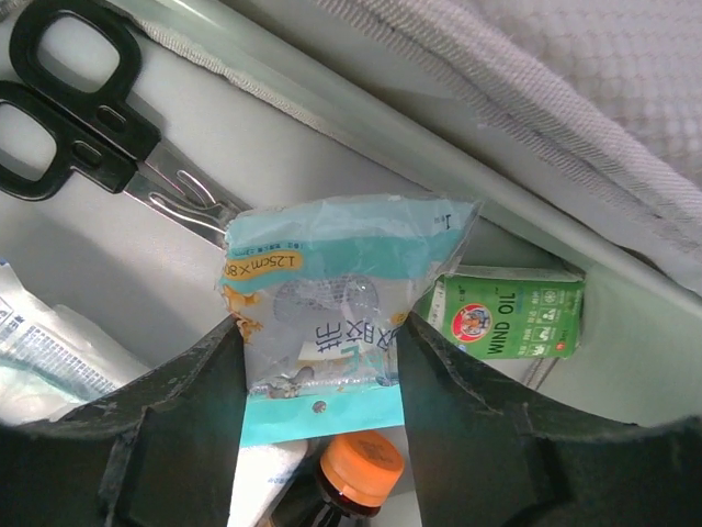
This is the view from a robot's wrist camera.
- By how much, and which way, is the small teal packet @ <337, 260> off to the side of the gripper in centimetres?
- right 0.4 centimeters
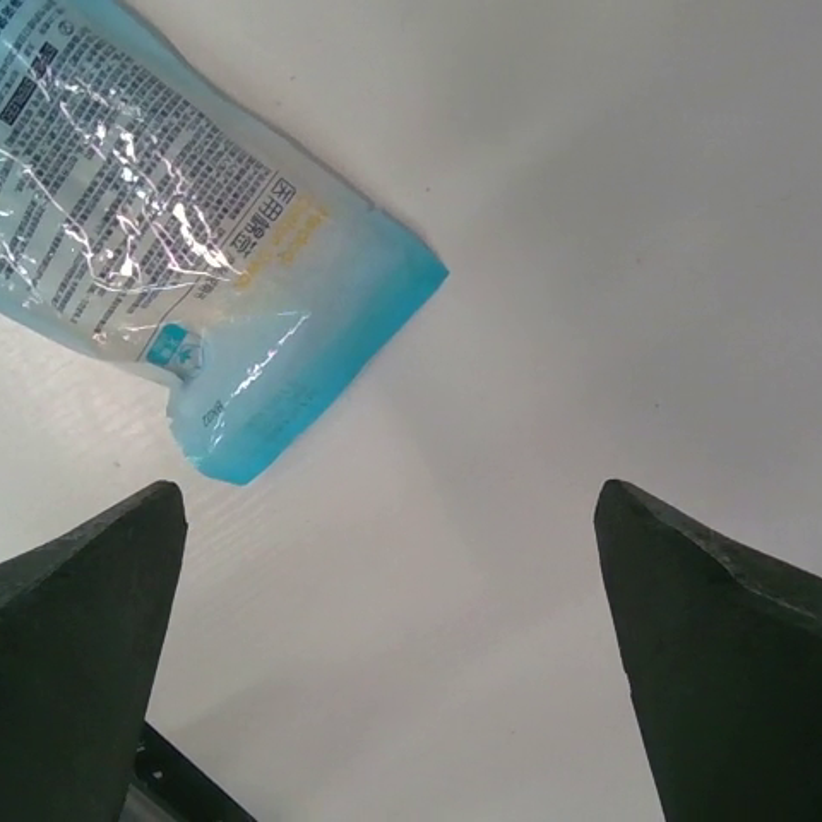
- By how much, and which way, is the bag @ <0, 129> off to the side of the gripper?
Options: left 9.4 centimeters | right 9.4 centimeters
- left 9.4 centimeters
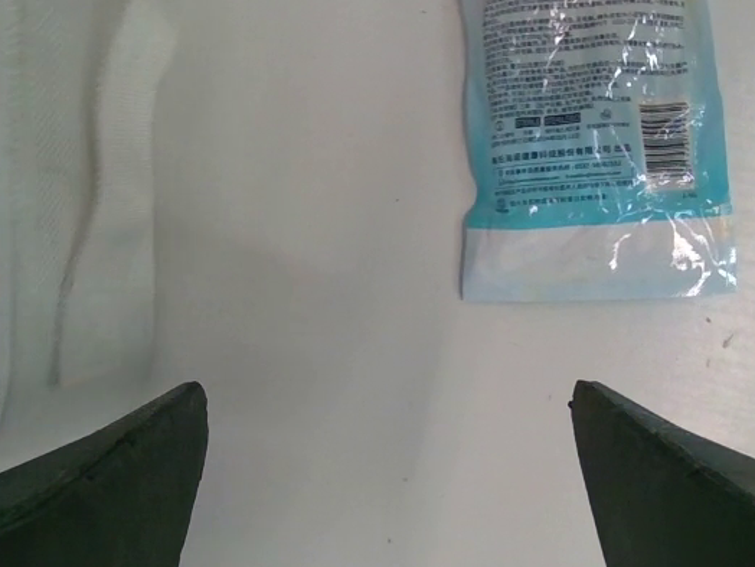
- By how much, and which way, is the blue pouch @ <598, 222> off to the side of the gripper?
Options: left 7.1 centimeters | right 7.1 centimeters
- right 7.1 centimeters
